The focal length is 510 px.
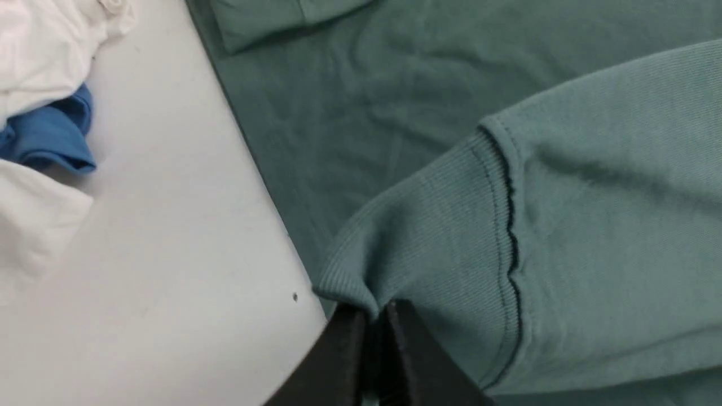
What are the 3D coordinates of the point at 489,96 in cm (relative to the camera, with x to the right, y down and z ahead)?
(7.4, -6.6, 29.8)

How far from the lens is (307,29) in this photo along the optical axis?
0.340 m

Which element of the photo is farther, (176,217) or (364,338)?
(176,217)

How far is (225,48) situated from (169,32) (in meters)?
0.049

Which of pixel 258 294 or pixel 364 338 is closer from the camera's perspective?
pixel 364 338

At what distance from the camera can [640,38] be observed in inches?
11.62

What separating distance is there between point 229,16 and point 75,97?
117 mm

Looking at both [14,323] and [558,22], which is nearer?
[558,22]

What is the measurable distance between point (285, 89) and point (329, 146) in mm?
51

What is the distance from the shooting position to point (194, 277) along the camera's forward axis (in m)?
0.323

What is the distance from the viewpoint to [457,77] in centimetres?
30.5

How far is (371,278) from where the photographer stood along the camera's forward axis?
0.366ft

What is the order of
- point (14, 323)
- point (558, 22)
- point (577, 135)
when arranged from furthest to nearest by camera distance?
1. point (14, 323)
2. point (558, 22)
3. point (577, 135)

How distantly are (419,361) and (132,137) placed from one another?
321mm

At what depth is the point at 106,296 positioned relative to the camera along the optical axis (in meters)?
0.332

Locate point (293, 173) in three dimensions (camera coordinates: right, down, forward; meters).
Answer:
(-0.045, -0.023, 0.324)

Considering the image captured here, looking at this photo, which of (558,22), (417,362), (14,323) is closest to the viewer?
(417,362)

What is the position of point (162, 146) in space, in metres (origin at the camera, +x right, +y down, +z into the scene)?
(-0.135, -0.042, 0.345)

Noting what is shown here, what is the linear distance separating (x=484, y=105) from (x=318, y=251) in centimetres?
13.2

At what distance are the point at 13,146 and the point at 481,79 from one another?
29.3 centimetres

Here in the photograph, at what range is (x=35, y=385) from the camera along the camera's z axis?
13.01 inches

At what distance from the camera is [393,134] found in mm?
311

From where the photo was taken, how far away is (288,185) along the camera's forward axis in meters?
0.323
